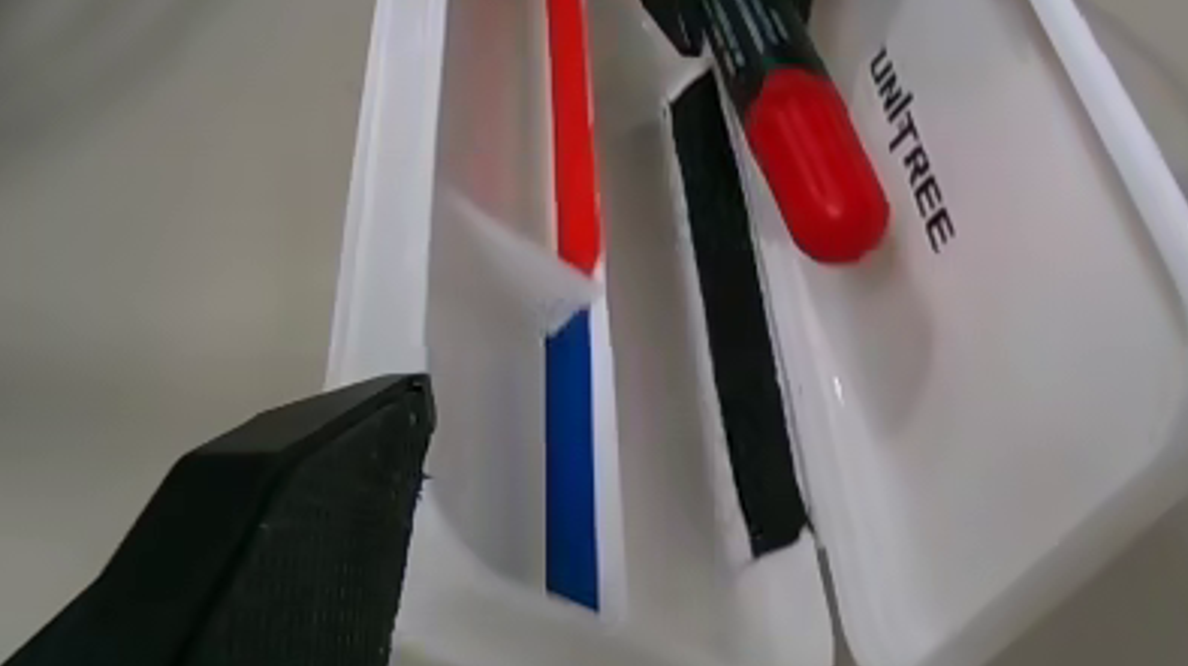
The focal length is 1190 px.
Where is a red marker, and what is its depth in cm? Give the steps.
Location: (794, 116)
Edges: (721, 77), (806, 39)
Apparent size = √((806 - 721)² + (77 - 39)²) = 93 px
Physical size ≈ 1.5 cm
Depth = focal length · physical size / apparent size = 1190 · 1.5 / 93 = 19.2 cm
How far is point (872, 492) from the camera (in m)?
0.20
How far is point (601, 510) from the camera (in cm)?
17.2
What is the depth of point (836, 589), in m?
0.19
